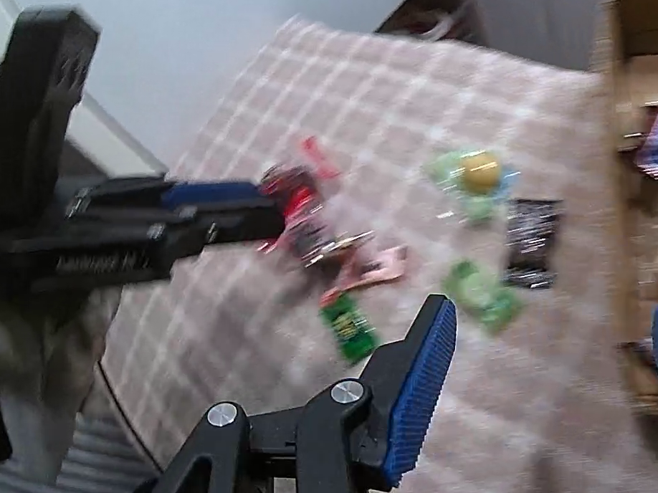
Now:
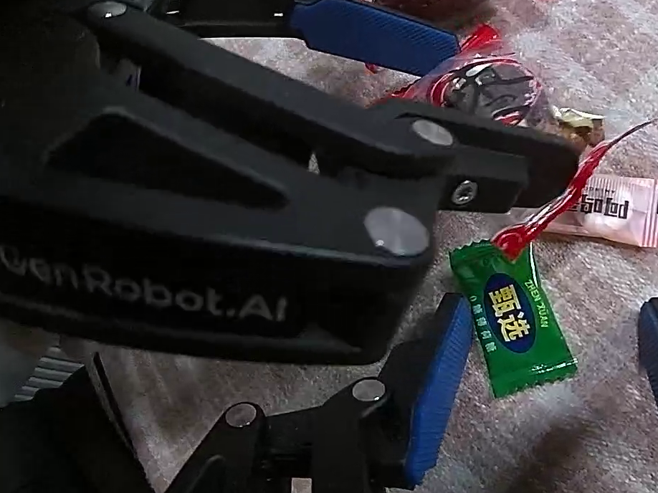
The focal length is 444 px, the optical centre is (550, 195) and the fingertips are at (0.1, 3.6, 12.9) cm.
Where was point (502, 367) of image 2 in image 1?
[350, 352]
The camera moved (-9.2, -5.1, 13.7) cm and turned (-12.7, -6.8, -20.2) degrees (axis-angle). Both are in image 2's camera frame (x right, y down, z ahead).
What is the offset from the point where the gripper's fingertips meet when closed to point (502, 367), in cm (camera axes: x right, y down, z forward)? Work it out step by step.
In image 1: (350, 352)
Lens distortion: large, but it has little effect on this depth
Without the rotation = (350, 352) rotated by (12.7, 6.8, 20.2) degrees = (394, 183)
Parallax in y = 183 - 367 = -184 px
Pixels from centre = 183 - 195 = -12 px
Depth = (focal length * move down - pixels from centre * move ahead) / parallax = (444 * (-5.1) - (-12) * 13.7) / (-184) = (-2264.4 - (-164.4)) / (-184) = -2100 / (-184) = 11.4 cm
Right of the camera: about -1.3 cm
Down from the camera: about 4.7 cm
Offset = (right, down, depth) - fingertips = (-1.3, 4.7, 11.4) - (0.1, 3.6, 12.9) = (-1.4, 1.1, -1.5) cm
Between the fingers? yes
